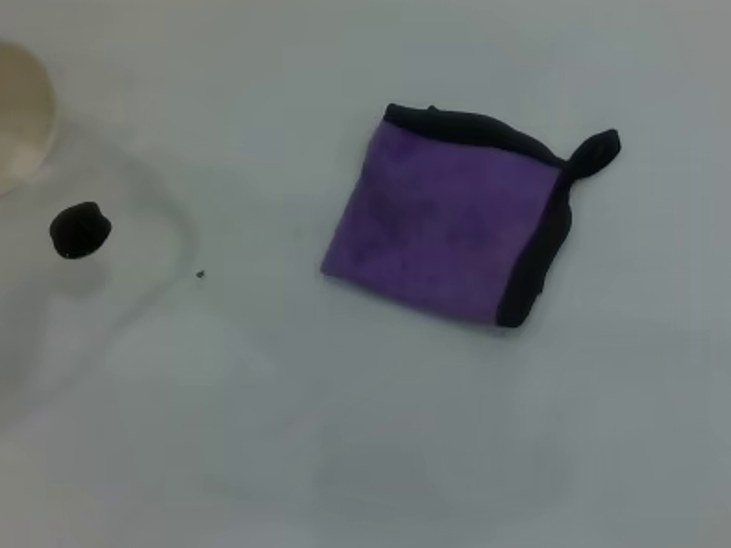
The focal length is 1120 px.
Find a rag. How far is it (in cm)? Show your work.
Position in the image: (448, 232)
Endpoints: (365, 160), (564, 240)
Apparent size = √((564 − 365)² + (240 − 160)²) = 214 px
Real size ≈ 12.0 cm
Distance from the camera = focal length × real size / apparent size = 1120 × 12.0 / 214 = 62.8 cm
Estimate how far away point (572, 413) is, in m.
0.54
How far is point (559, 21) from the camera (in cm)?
67.1
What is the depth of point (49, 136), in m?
0.64
